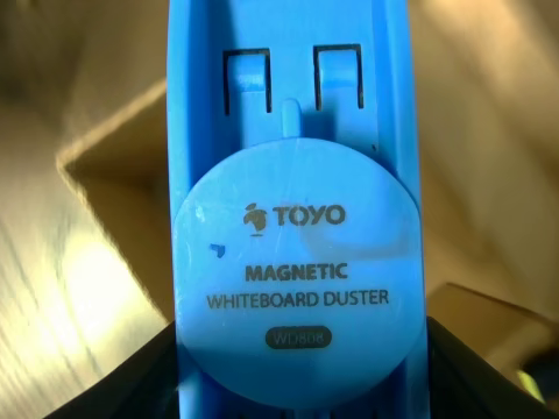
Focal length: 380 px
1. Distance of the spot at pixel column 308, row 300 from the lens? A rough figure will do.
68 mm
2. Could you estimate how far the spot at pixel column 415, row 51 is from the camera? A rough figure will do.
264 mm
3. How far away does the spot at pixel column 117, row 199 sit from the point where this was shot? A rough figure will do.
200 mm
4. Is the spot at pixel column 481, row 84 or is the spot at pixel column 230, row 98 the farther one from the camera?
The spot at pixel column 481, row 84
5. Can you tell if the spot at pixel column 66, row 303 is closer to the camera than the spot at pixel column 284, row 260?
No
